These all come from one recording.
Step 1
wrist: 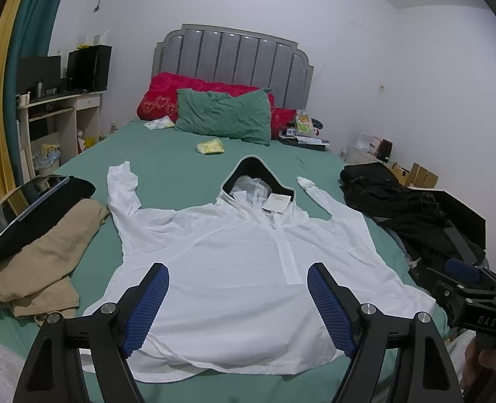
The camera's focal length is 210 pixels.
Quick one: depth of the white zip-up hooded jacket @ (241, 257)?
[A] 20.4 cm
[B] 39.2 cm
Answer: [B]
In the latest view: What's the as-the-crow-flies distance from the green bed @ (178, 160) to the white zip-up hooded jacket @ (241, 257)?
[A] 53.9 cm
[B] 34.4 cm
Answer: [A]
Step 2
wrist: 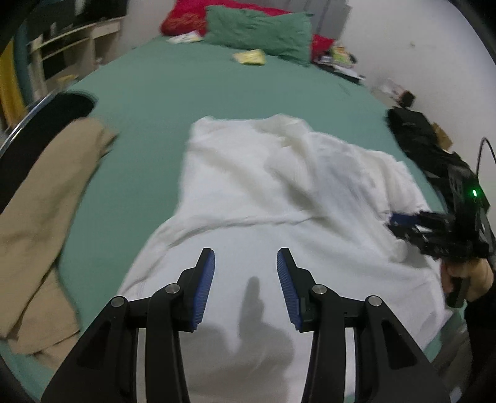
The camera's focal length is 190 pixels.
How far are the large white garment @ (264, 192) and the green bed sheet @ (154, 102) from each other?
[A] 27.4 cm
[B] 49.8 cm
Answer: [A]
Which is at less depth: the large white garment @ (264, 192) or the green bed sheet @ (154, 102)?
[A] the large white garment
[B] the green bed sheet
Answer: [A]
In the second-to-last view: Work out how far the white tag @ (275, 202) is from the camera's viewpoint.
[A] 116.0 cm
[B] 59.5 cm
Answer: [B]
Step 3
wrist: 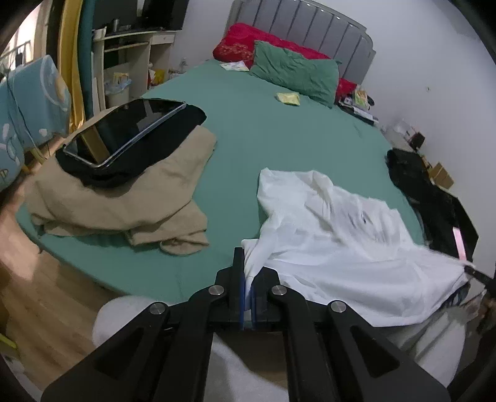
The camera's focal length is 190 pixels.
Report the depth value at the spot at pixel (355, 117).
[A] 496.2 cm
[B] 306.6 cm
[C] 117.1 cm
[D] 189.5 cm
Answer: [C]
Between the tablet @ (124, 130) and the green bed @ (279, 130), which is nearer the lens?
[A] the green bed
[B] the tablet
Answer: [B]
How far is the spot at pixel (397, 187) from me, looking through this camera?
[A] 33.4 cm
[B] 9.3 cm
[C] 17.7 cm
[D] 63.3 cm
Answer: [D]
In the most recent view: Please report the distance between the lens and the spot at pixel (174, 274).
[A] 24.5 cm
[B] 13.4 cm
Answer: [A]
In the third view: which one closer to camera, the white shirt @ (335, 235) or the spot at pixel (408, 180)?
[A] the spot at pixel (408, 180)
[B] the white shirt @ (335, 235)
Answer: [B]
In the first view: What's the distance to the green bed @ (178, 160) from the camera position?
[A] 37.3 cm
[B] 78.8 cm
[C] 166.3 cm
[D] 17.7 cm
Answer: [B]
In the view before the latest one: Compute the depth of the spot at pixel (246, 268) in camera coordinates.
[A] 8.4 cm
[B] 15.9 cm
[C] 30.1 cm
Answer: [B]
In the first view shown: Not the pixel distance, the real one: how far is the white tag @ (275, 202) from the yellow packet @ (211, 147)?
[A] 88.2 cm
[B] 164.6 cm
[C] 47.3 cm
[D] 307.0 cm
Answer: [C]
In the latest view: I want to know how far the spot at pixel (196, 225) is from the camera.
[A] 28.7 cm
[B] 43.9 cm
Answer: [A]
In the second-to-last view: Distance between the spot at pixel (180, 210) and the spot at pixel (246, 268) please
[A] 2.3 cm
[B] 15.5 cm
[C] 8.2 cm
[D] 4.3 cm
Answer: [C]
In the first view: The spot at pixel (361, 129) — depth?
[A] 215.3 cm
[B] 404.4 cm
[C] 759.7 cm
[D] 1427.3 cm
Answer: [A]
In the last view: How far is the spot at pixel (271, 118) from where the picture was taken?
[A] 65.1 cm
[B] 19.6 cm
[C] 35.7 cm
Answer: [A]
